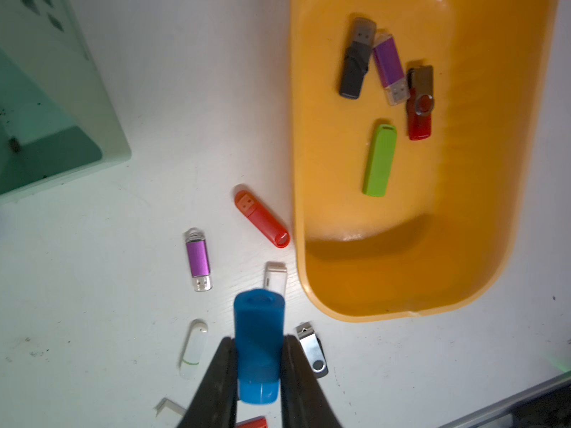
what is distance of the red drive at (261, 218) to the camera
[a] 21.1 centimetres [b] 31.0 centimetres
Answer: [a] 21.1 centimetres
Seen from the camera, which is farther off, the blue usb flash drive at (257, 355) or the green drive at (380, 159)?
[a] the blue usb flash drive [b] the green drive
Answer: [b] the green drive
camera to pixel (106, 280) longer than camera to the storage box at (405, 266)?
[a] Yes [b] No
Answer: [b] No
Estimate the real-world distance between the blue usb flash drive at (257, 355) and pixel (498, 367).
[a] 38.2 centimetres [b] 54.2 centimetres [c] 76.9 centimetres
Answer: [a] 38.2 centimetres
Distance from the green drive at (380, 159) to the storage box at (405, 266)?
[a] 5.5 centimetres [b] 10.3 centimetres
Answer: [b] 10.3 centimetres
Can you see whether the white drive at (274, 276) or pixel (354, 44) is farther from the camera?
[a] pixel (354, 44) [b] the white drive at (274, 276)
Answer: [b] the white drive at (274, 276)
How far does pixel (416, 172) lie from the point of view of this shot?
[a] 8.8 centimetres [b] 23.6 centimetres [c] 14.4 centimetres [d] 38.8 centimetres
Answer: [b] 23.6 centimetres
